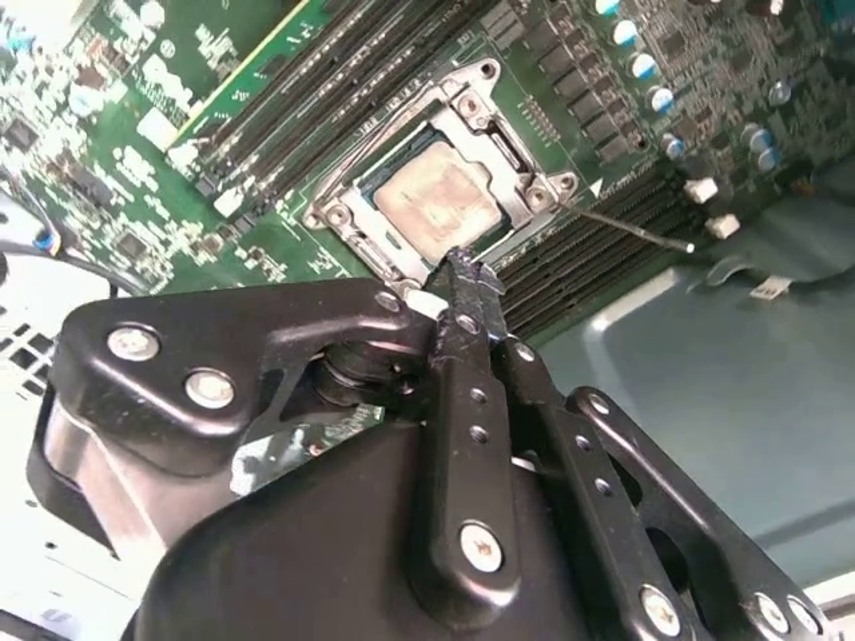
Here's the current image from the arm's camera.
Would pushing the chip near (x=434, y=200) toward the thin metal lever send it rightward in this image? yes
If the thin metal lever rolls and bumps the chip near (x=434, y=200), does the chip near (x=434, y=200) get pushed right or left as the camera sees it? left
